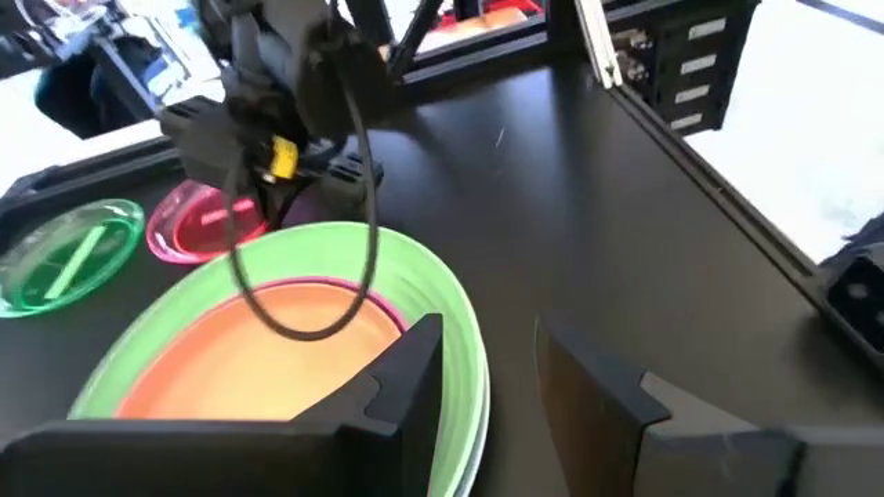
Question: Where's the orange plate at (x=231, y=373) relative to you, gripper frame, all three ways? A rough figure will do.
Answer: 15 centimetres left, 12 centimetres down and 15 centimetres forward

Question: Where does the green plate at (x=314, y=249) sit laterally compared with the fingertips? A rough figure will do.
Answer: 11 centimetres left

Question: Moving forward 26 centimetres along where it's aimed, does the hand stay short of the green plate at (x=314, y=249)?
Answer: no

